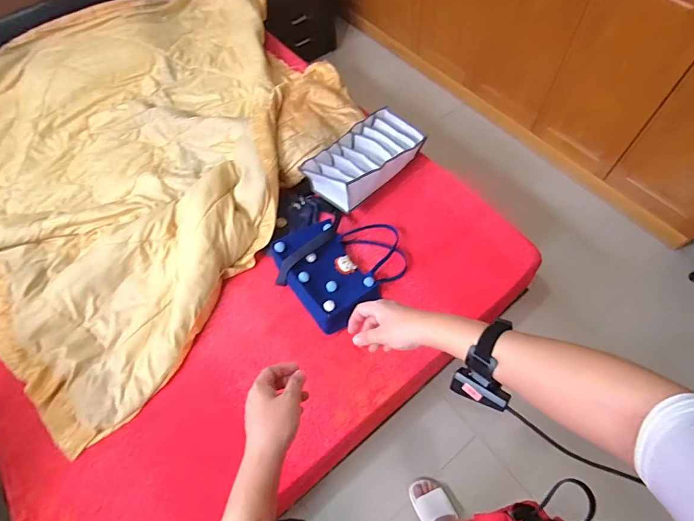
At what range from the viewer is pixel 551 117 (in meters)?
1.86

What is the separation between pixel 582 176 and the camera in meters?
1.90

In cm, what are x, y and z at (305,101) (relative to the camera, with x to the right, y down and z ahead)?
(-14.7, -57.1, 141.0)

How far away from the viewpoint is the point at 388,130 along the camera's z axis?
1290 mm

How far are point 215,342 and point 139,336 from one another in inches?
8.46

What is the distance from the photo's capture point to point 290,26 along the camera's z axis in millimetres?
2199

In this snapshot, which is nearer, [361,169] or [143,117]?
[361,169]

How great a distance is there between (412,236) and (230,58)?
3.896ft

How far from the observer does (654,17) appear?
1.32 m

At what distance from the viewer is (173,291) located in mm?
1187

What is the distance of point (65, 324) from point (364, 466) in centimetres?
107.8

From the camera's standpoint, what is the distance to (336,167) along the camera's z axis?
1.25 metres

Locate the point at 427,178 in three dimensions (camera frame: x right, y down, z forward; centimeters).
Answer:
(28.0, -28.4, 135.9)

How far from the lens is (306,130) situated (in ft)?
4.34

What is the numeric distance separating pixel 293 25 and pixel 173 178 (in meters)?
1.35

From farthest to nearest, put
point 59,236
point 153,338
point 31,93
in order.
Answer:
1. point 31,93
2. point 59,236
3. point 153,338

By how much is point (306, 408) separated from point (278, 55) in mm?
1524

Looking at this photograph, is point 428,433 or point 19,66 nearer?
point 428,433

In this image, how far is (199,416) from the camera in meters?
1.04

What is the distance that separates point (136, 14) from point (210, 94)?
65.5 cm

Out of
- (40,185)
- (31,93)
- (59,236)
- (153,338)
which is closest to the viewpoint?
(153,338)

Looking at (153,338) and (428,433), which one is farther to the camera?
(428,433)

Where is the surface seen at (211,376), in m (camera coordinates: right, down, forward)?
(-0.367, 0.316, 1.080)
